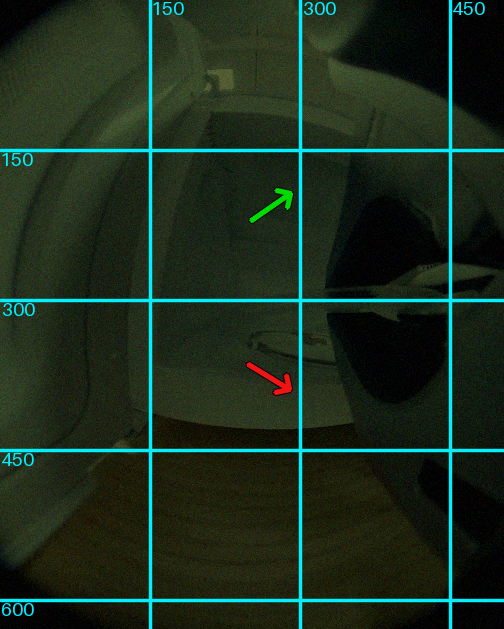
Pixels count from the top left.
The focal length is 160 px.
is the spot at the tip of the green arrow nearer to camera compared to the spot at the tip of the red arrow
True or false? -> false
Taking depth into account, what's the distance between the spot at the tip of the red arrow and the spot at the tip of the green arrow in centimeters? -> approx. 19.9 centimetres
